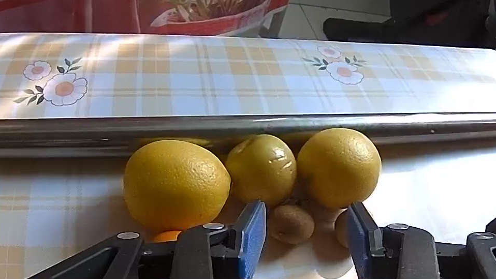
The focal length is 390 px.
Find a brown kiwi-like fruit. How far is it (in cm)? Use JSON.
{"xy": [289, 221], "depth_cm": 23.0}
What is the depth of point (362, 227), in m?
0.121
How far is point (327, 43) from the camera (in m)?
0.440
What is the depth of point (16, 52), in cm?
28.4
